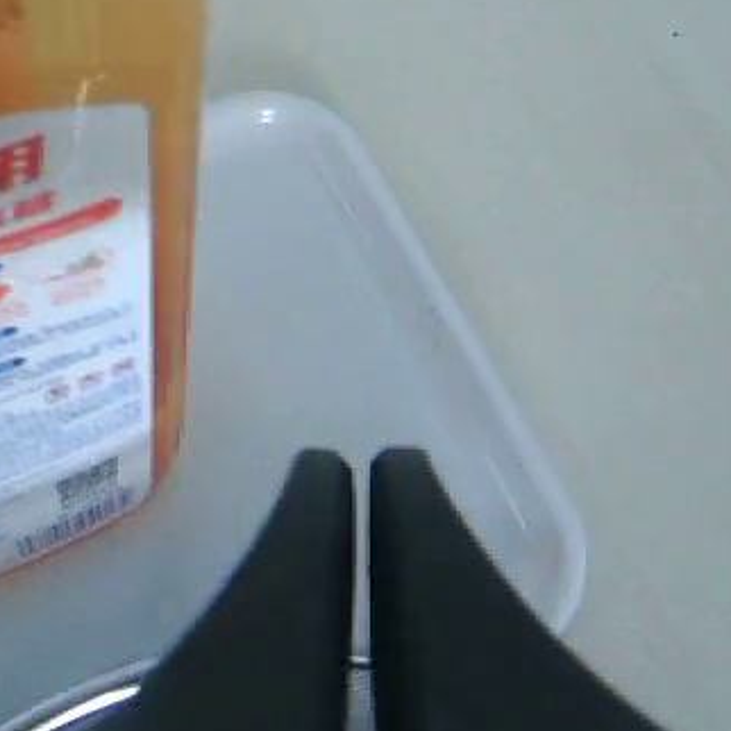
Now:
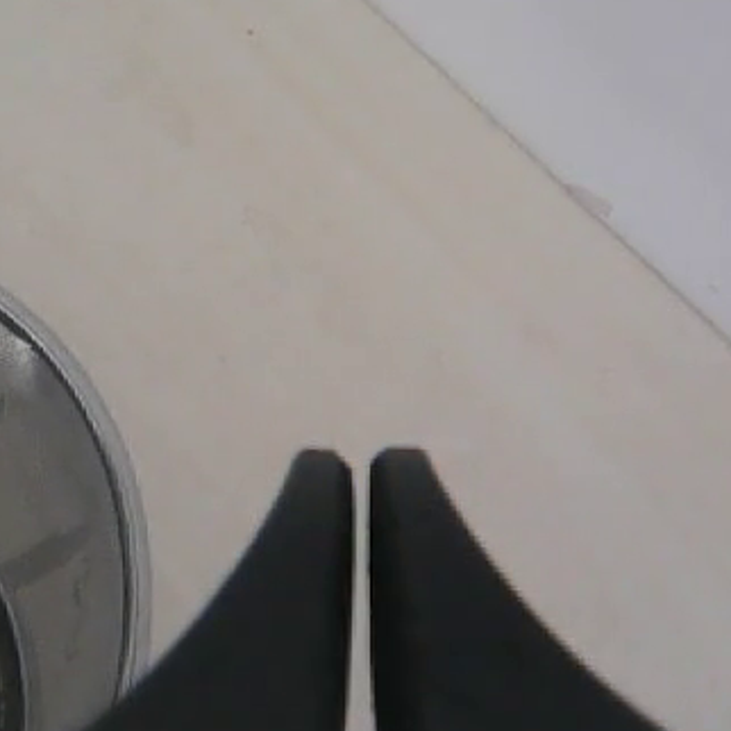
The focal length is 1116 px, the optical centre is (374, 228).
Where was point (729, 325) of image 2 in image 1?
out of view
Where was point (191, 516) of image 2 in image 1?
out of view
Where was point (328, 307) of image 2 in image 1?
out of view
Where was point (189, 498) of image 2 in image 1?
out of view
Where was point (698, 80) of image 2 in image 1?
out of view
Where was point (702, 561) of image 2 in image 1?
out of view
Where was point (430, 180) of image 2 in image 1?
out of view
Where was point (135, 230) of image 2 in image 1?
out of view
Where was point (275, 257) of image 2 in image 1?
out of view
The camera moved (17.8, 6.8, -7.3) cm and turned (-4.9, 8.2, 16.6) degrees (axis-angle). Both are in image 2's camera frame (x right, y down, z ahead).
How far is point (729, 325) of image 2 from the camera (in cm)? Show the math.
In image 1: out of view, so can't triangulate
Depth ≈ 41.9 cm
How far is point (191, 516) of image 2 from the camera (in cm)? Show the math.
In image 1: out of view, so can't triangulate
Depth ≈ 35.7 cm
